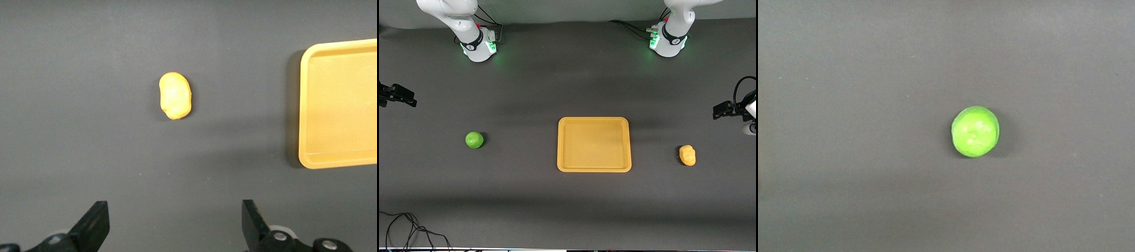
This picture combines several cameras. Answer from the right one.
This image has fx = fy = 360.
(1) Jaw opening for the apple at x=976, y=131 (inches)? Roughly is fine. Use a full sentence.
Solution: The apple at x=976, y=131 is roughly 3 in across.
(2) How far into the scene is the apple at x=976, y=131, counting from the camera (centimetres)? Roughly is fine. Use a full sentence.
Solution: The range from the camera to the apple at x=976, y=131 is 53 cm.
